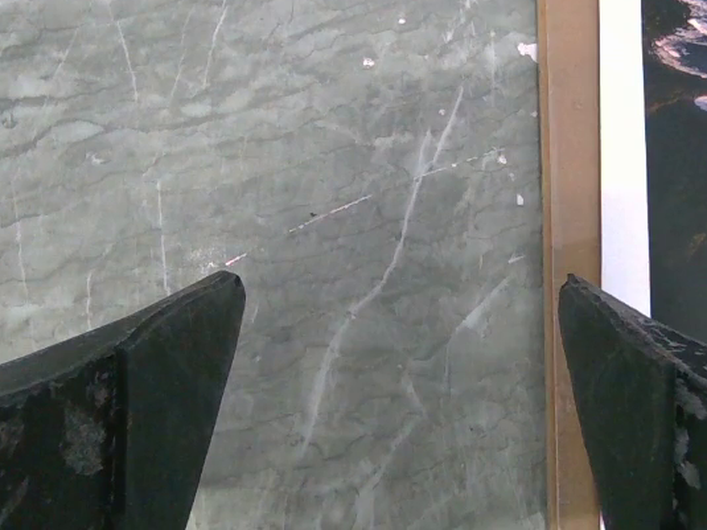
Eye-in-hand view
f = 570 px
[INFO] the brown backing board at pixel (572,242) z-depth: 0.19 m
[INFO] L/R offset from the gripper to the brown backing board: right by 0.06 m
